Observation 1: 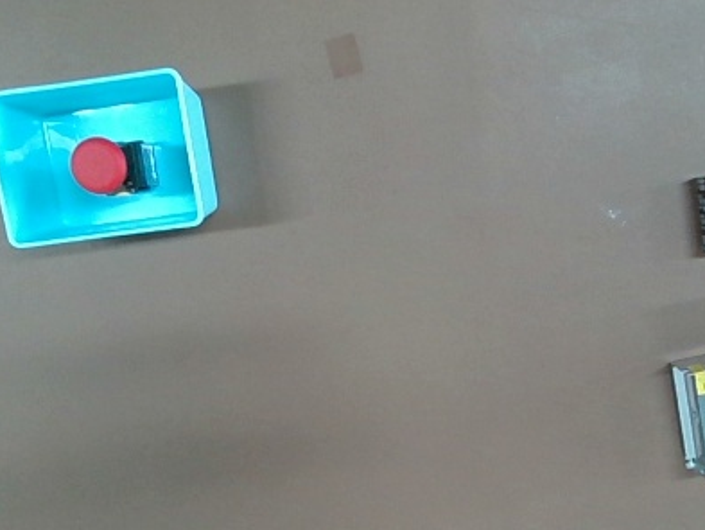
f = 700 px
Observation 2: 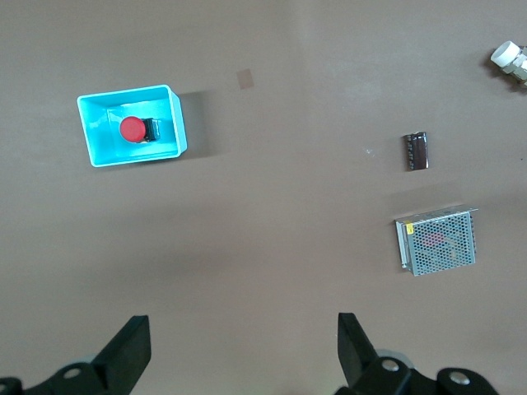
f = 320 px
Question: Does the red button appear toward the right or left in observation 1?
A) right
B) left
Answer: B

